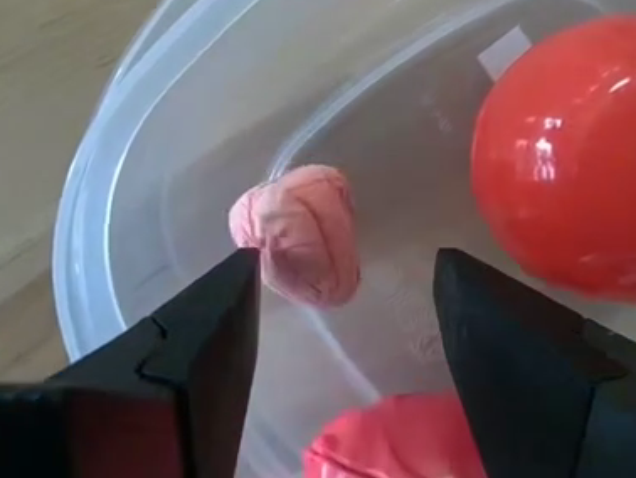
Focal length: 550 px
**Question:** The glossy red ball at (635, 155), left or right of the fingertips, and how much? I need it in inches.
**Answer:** 1.8 inches right

